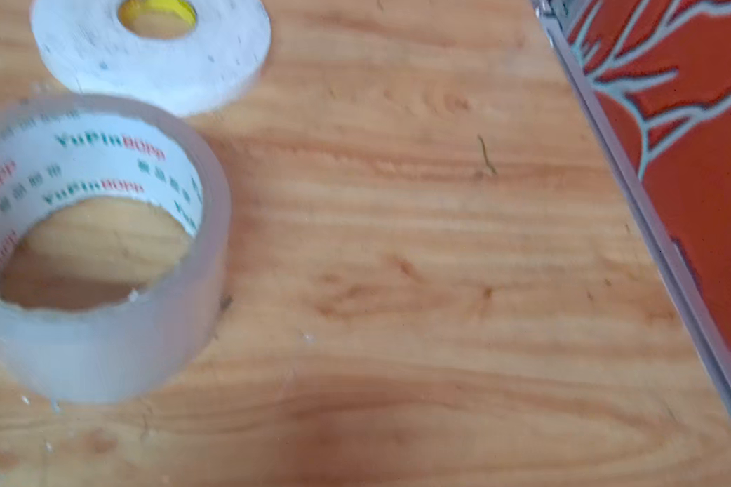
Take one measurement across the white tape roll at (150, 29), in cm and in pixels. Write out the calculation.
True span ≈ 12.5 cm
Edges: (34, 0), (266, 54)
Span in pixels = √((266 − 34)² + (54 − 0)²) = 238 px
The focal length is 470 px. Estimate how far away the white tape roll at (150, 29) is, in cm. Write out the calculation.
Distance from the camera = focal length × true span / span in pixels = 470 × 12.5 / 238 = 24.7 cm
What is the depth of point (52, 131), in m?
0.170
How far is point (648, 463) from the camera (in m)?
0.196
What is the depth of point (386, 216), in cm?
23.3
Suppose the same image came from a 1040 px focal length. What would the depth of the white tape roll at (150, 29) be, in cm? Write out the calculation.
Distance from the camera = focal length × true span / span in pixels = 1040 × 12.5 / 238 = 54.6 cm
